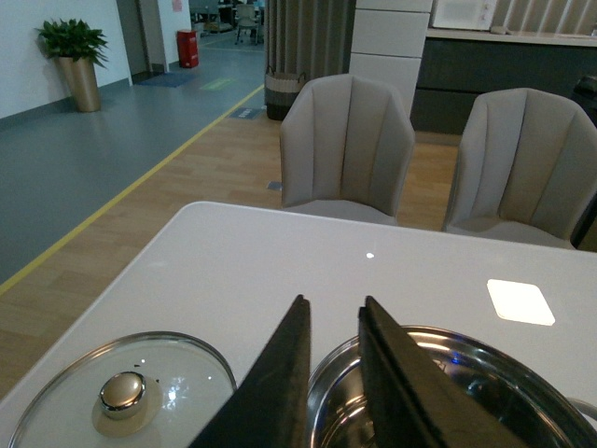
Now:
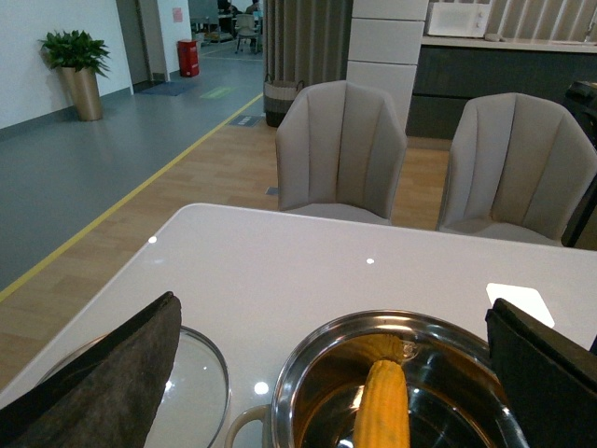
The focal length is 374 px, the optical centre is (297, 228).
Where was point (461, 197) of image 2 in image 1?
[468, 195]
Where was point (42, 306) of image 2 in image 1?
[40, 302]
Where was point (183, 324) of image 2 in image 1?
[186, 332]
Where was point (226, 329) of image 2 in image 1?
[233, 338]
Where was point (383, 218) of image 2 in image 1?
[389, 216]
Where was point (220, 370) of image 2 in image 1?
[228, 382]
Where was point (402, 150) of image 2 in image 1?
[410, 147]
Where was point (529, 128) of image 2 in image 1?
[540, 124]
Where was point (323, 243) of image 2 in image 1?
[332, 244]
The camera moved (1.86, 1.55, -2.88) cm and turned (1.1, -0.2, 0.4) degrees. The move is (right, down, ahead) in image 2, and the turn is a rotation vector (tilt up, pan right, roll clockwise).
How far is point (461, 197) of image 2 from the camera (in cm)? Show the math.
Same point in image 1: (468, 195)
Lens distortion: small
With the camera's turn undone = (468, 195) rotated by (-1.1, 0.2, -0.4) degrees = (469, 201)
Parallax in x = 469 - 461 = 8 px, too small to triangulate
Depth: about 134.9 cm
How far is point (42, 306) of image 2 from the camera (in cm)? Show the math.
Same point in image 1: (40, 302)
Lens distortion: small
With the camera's turn undone = (40, 302) rotated by (-1.1, 0.2, -0.4) degrees = (41, 311)
Parallax in y = 311 - 306 = 5 px, too small to triangulate
Depth: about 168.1 cm
